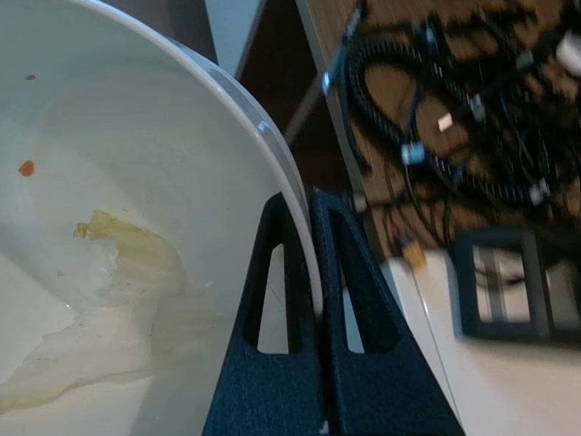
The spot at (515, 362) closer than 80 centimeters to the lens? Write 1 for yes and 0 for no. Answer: 1
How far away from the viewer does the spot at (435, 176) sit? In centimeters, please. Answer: Approximately 39.5 centimeters.
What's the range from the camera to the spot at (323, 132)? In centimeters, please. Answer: That's 52.5 centimeters.
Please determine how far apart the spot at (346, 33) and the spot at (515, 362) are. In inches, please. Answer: The distance is about 12.5 inches.
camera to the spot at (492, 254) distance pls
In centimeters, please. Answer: Around 37.7 centimeters.
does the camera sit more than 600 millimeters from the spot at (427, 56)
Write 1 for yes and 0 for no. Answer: 0
